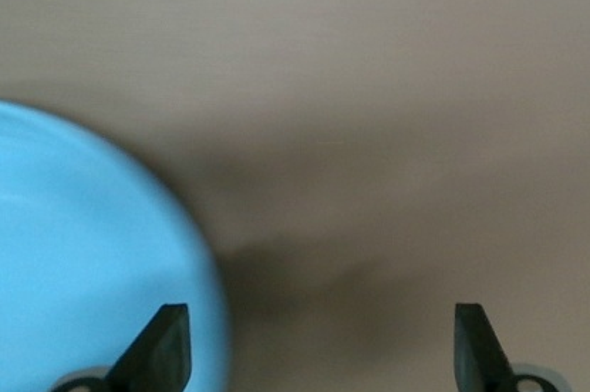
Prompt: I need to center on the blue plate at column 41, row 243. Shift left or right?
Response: left

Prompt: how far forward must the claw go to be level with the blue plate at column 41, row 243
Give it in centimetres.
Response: approximately 5.6 centimetres

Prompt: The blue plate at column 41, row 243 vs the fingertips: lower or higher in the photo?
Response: higher

